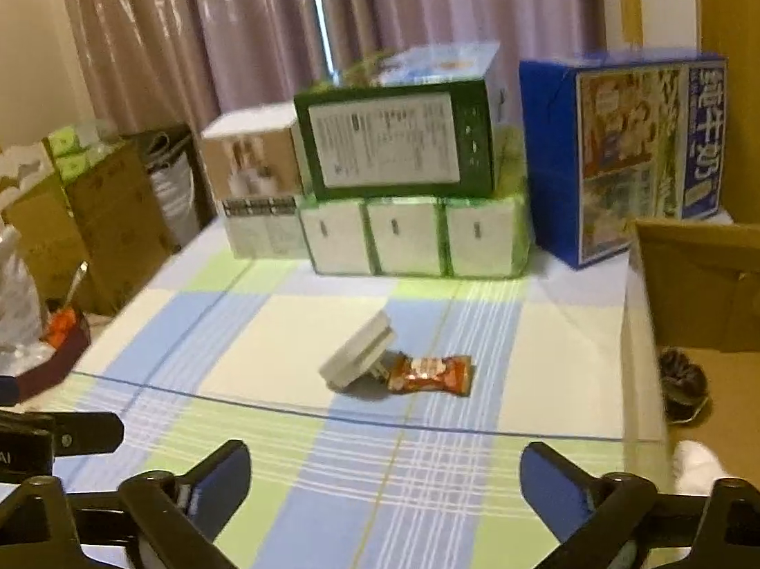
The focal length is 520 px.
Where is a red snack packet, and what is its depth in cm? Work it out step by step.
Location: (411, 375)
Opposite edges: (390, 372), (471, 376)
Size in the image = sqrt((471 - 390)^2 + (376 - 372)^2) = 81 px
Actual size: about 7.1 cm
Depth = focal length * actual size / size in the image = 520 * 7.1 / 81 = 45.6 cm
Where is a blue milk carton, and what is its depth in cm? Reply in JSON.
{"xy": [622, 132], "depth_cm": 48.4}
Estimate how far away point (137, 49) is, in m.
1.53
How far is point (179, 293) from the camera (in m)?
0.66
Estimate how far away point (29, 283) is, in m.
1.07
